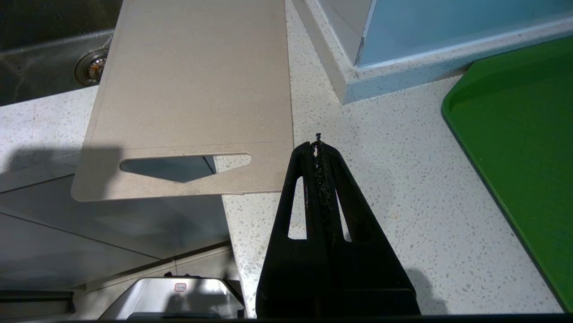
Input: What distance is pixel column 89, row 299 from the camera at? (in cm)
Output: That's 103.6 centimeters.
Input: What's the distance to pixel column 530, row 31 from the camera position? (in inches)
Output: Around 14.7 inches.
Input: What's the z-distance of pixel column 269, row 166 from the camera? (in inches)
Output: 13.1 inches from the camera.
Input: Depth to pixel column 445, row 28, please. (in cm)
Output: Roughly 32.2 centimeters from the viewpoint.
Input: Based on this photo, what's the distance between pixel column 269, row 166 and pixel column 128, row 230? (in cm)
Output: It comes to 45.5 centimeters.
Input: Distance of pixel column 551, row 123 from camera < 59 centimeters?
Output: Yes.
